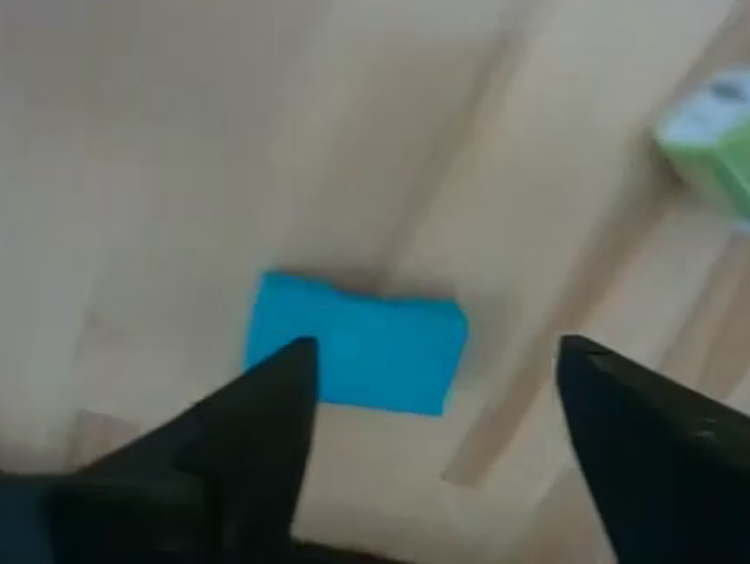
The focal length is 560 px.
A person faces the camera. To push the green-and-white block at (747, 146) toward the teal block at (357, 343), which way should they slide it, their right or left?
Right.
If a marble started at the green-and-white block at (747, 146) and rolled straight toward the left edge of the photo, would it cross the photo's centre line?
Yes.
